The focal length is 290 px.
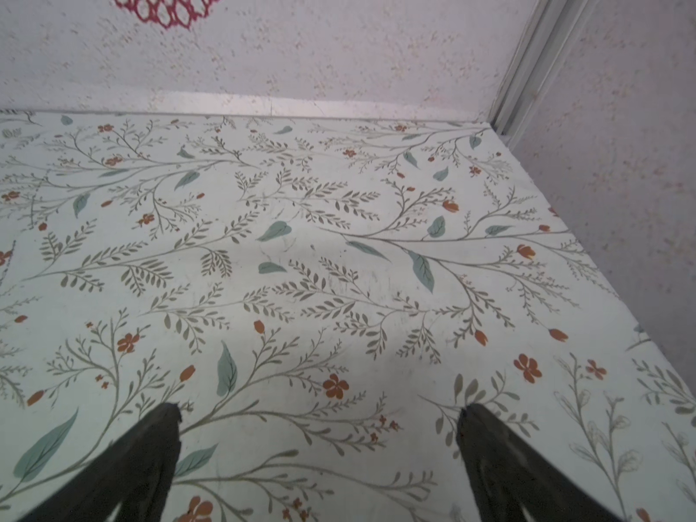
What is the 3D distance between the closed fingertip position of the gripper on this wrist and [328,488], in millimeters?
84

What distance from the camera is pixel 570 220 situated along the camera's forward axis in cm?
35.8

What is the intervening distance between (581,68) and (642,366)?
0.30 m

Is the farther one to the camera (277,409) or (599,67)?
(599,67)

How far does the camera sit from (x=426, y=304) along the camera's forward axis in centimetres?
22.7

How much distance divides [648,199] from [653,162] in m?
0.03

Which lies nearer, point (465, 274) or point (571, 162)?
point (465, 274)

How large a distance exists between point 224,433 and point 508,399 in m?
0.17

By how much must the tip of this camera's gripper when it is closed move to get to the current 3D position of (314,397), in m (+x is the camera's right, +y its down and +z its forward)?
(-0.011, 0.029, 0.082)

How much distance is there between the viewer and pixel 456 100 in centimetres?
44.0

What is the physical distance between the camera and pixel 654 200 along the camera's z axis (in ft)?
0.90

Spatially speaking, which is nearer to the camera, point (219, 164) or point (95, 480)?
point (95, 480)

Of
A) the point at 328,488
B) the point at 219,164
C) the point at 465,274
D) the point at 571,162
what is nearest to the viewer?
the point at 328,488

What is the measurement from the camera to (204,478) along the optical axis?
0.15 meters

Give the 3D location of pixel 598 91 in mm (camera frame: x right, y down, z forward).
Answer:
(256, -164, 322)

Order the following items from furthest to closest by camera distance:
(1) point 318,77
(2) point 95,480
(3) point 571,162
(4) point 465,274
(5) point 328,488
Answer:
1. (1) point 318,77
2. (3) point 571,162
3. (4) point 465,274
4. (5) point 328,488
5. (2) point 95,480

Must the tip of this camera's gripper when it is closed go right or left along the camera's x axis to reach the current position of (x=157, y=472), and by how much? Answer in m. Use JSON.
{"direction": "left", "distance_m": 0.044}

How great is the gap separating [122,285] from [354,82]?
14.64 inches

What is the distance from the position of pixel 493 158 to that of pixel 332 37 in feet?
0.81

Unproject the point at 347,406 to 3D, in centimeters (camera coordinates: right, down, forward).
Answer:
(-0.1, 8.1, 17.7)

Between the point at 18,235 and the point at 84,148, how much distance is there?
0.13 meters

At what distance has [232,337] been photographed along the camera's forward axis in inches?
7.58

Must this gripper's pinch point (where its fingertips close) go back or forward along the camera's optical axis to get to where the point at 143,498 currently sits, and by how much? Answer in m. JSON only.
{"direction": "back", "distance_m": 0.020}

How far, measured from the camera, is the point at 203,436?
0.16 m

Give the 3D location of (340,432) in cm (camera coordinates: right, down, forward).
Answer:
(-0.5, 9.1, 16.8)

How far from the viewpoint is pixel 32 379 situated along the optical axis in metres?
0.16

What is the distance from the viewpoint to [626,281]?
30.3 cm
